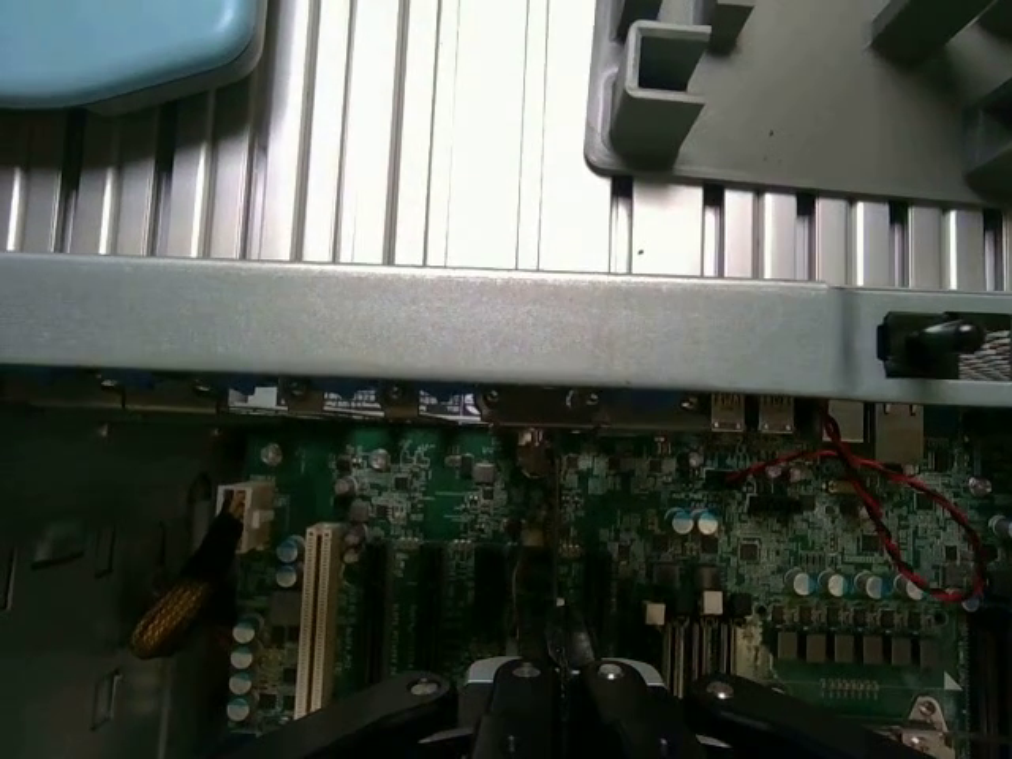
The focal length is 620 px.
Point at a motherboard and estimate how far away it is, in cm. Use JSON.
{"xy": [422, 546], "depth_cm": 23.5}
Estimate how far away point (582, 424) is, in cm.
13.0
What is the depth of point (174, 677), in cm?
20.8
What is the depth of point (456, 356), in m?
0.089
